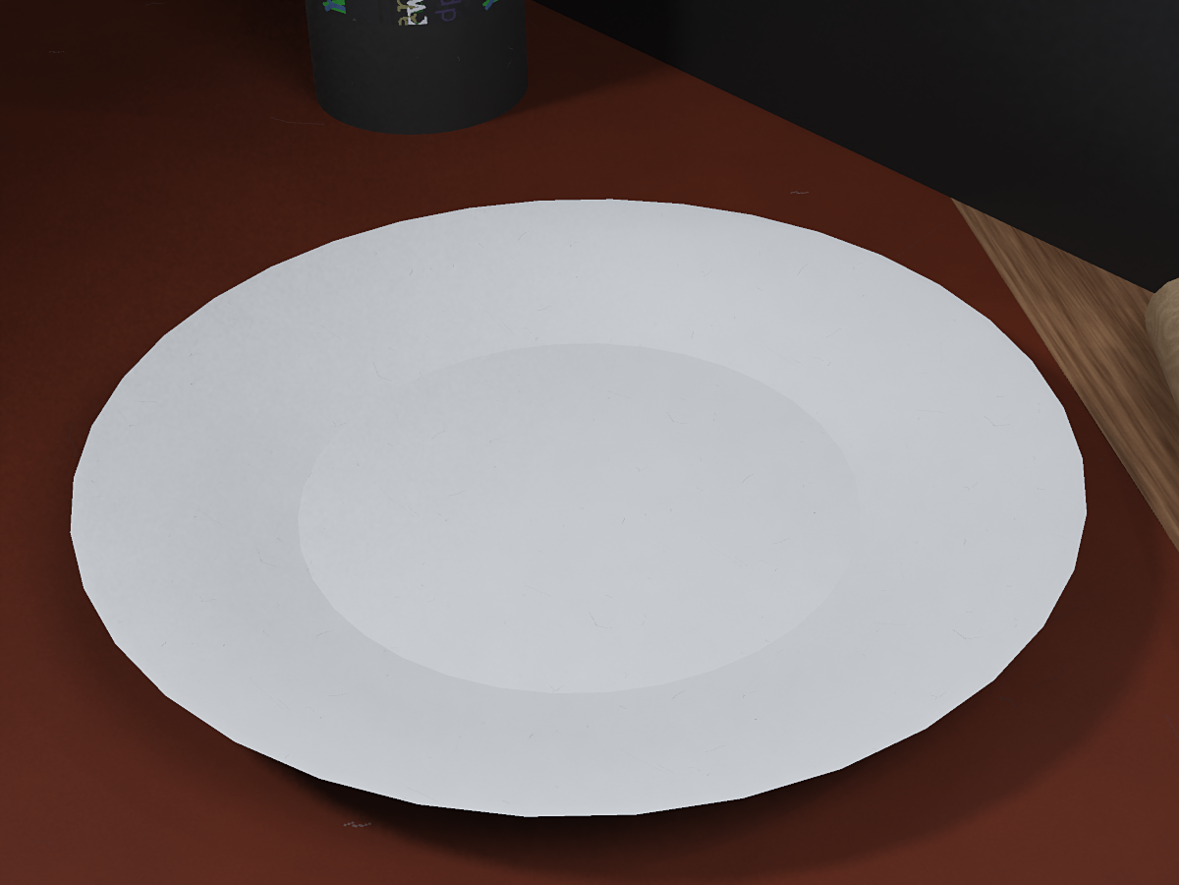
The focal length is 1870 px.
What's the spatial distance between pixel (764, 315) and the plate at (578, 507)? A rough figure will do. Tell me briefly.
Between pixel (764, 315) and the plate at (578, 507), the distance is 9cm.
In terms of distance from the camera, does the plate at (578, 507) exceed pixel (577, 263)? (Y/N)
N
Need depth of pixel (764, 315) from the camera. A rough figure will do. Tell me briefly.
The range from the camera to pixel (764, 315) is 52cm.
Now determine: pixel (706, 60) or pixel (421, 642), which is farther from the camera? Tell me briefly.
Of the two, pixel (706, 60) and pixel (421, 642), the farther is pixel (706, 60).
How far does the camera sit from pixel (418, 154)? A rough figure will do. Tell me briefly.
Seen from the camera, pixel (418, 154) lies at a depth of 63cm.
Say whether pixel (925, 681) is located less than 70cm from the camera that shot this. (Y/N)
Y
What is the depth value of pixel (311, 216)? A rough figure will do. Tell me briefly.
The z-distance from the camera to pixel (311, 216) is 59cm.
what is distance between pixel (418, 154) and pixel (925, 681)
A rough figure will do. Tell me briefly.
The real-world distance between pixel (418, 154) and pixel (925, 681) is approximately 30cm.
